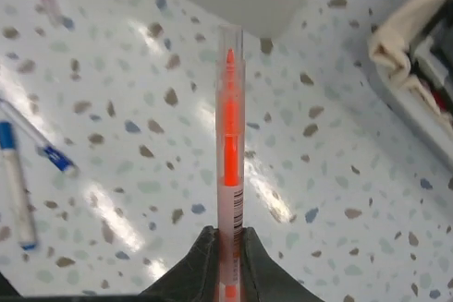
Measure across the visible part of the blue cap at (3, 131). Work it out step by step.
True size ≈ 2.9 cm
Opposite edges: (2, 121), (7, 147)
Size in the image = √((7 − 2)² + (147 − 121)²) = 26 px
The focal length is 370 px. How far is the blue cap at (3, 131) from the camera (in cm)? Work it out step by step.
Distance = focal length × true size / size in the image = 370 × 2.9 / 26 = 41.3 cm
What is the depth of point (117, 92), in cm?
41.3
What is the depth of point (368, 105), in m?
0.447
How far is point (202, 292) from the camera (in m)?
0.083
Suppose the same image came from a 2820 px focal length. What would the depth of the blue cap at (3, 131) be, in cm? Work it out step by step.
Distance = focal length × true size / size in the image = 2820 × 2.9 / 26 = 314.5 cm
